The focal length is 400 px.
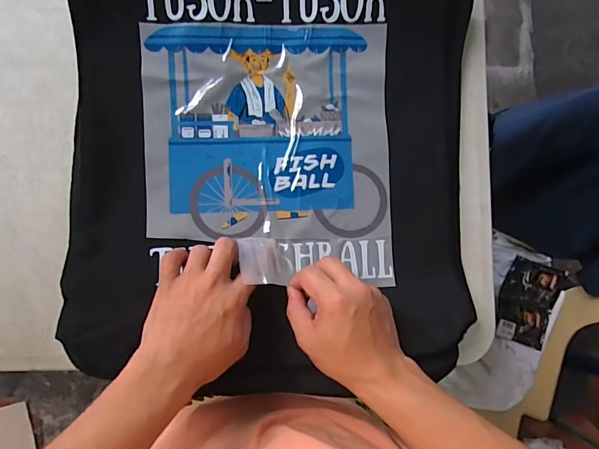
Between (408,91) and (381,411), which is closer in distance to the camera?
(381,411)

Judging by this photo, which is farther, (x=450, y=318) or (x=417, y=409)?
(x=450, y=318)

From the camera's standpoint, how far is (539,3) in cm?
147.0

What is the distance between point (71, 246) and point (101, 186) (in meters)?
0.070

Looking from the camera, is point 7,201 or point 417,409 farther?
point 7,201

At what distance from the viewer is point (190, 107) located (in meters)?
0.444

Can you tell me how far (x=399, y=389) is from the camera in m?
0.330

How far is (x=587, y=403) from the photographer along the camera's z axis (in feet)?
4.340

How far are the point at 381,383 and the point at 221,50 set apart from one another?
374mm

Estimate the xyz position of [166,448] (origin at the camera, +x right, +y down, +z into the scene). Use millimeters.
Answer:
(-139, 234, 411)

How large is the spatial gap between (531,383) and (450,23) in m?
0.724

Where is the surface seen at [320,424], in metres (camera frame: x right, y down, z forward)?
(0.022, 0.214, 0.426)

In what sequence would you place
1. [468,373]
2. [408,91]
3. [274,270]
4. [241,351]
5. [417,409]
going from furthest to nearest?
[468,373]
[408,91]
[274,270]
[241,351]
[417,409]

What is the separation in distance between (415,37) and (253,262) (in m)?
0.312

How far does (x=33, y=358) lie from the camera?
1.384ft

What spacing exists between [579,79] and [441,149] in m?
1.397

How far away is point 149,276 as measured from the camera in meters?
0.416

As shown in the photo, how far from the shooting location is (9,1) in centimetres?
46.0

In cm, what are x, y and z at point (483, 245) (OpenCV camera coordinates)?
(22.0, 2.5, 48.6)

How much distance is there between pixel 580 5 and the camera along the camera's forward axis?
141.1 cm

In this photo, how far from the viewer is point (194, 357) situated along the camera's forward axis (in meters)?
0.338

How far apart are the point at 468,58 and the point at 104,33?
1.398ft

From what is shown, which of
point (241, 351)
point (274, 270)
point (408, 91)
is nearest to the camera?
point (241, 351)
